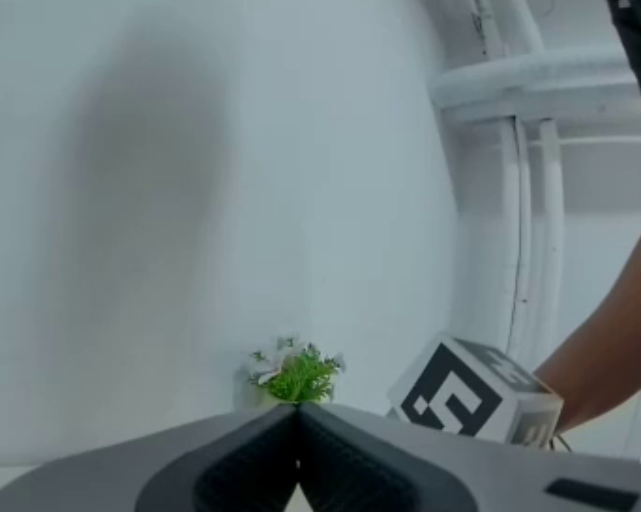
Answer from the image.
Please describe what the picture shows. The picture shows a gripper's dark jaws in front of a white wall, with a small leafy plant, a cube bearing black-and-white marker patterns, a person's arm and white pipes in view.
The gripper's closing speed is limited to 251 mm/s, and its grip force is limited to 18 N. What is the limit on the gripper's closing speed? The closing speed is limited to 251 mm/s.
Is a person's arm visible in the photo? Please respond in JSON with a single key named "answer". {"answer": "yes"}
What's the 3D distance the spot at (291, 376) to the plant at (297, 374)? (Unit: cm) 1.1 cm
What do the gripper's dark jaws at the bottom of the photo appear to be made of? They appear to be made of black plastic or rubber.
Range to the plant at (297, 374)? (Unit: cm) 47.8 cm
